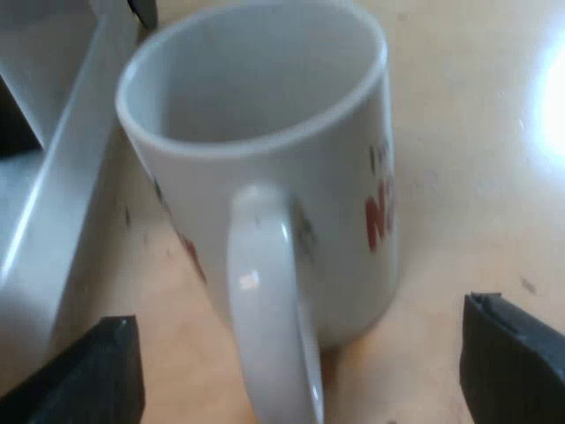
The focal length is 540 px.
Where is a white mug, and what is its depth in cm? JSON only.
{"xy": [253, 106], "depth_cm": 20.5}
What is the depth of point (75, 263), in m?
0.235
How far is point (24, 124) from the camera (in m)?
0.220
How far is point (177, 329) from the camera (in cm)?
21.9
